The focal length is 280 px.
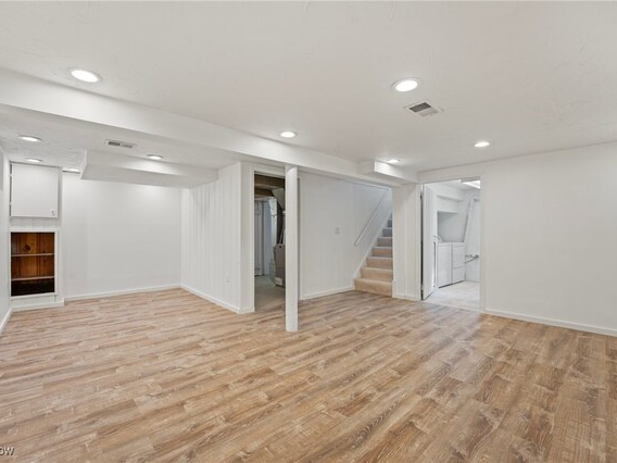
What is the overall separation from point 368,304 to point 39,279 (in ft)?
19.1

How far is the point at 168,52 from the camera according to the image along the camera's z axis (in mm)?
1752

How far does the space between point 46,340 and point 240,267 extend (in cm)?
244

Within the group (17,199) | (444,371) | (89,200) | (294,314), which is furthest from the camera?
(89,200)

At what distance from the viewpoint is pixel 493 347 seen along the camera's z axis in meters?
3.24

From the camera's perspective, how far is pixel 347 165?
14.8 feet

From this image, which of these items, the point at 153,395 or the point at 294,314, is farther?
the point at 294,314

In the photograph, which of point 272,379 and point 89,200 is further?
point 89,200

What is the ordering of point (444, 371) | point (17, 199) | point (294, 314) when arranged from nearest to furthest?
point (444, 371)
point (294, 314)
point (17, 199)

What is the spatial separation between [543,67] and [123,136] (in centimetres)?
347

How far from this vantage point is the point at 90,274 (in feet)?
17.8

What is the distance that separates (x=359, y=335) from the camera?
3542 millimetres

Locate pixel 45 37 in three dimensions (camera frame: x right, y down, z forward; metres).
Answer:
(-1.52, -1.12, 1.58)

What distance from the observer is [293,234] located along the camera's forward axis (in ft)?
12.1

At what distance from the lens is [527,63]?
193 centimetres

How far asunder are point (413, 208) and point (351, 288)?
7.15 ft

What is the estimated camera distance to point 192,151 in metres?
3.80

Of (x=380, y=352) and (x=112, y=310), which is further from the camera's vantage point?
(x=112, y=310)

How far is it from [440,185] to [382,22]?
623cm

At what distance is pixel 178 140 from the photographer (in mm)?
2710

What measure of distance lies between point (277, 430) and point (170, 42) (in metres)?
2.50

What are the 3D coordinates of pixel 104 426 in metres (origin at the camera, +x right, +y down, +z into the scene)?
(-1.35, 1.29, 1.82)

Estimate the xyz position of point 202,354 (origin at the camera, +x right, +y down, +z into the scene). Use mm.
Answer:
(-1119, 1300, 2939)
